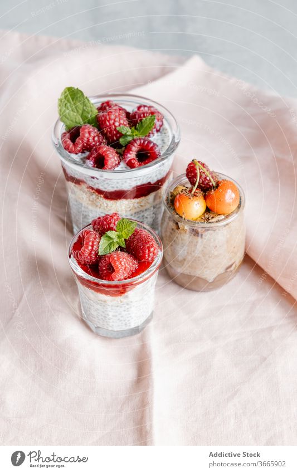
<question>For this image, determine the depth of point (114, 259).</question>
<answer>417mm</answer>
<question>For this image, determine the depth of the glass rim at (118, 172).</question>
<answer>460mm</answer>
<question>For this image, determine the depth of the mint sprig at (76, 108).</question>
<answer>488mm</answer>
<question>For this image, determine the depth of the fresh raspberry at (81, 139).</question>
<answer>473mm</answer>
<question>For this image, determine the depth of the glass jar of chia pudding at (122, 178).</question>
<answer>465mm</answer>
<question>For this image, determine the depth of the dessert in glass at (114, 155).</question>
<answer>464mm</answer>
